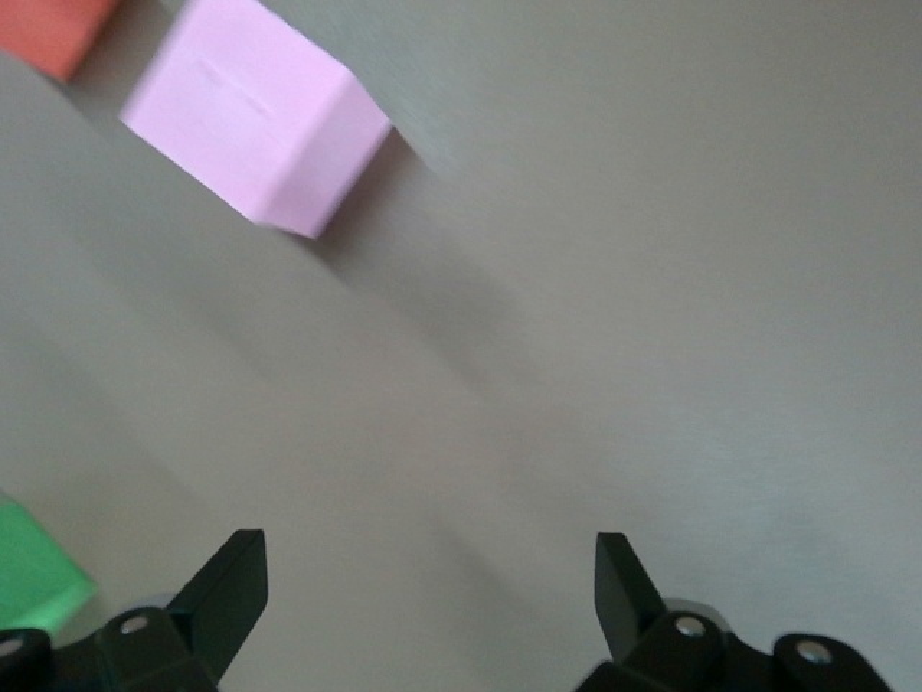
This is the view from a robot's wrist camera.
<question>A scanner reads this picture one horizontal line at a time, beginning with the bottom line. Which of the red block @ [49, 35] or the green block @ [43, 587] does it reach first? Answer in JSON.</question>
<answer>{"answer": "the green block"}</answer>
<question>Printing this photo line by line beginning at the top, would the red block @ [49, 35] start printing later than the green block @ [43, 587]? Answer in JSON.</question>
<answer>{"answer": "no"}</answer>
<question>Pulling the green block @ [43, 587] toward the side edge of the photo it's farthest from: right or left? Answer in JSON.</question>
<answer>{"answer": "right"}</answer>
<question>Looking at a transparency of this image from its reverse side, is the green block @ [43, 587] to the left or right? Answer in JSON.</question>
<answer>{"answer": "right"}</answer>
